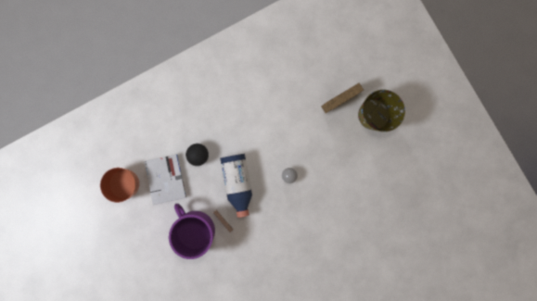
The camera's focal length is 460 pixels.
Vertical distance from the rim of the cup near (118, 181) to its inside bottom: 6.4 centimetres
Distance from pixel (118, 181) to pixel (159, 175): 10.8 centimetres
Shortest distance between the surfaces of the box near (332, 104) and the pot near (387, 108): 1.8 centimetres
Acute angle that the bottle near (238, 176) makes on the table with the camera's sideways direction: 79°
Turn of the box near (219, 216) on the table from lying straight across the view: 49°
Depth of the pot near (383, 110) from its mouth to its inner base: 8.0 centimetres
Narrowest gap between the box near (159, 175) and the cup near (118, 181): 2.4 centimetres
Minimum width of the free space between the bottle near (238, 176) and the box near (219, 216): 3.1 centimetres
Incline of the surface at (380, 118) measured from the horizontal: 0°
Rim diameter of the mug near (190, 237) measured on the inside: 8.9 centimetres
